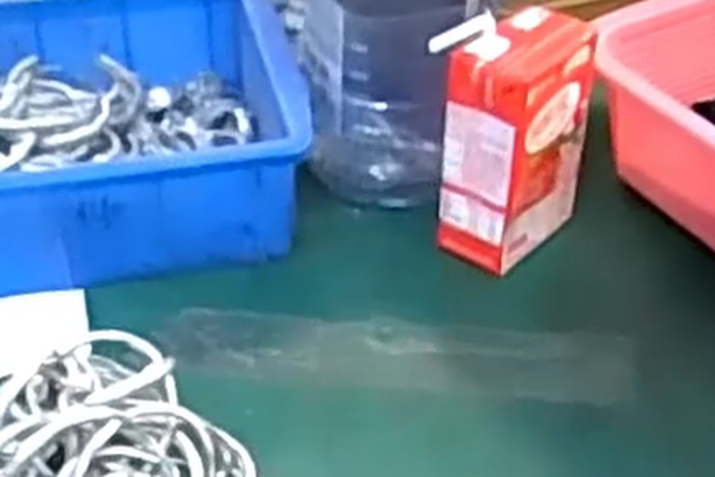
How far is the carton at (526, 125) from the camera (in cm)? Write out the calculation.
Opposite edges: (531, 7), (491, 274)
Real size: about 13.0 cm
Size in pixels = sqrt((531 - 491)^2 + (274 - 7)^2) = 270 px
Focal length: about 1150 px
Distance = focal length * real size / size in pixels = 1150 * 13.0 / 270 = 55.4 cm
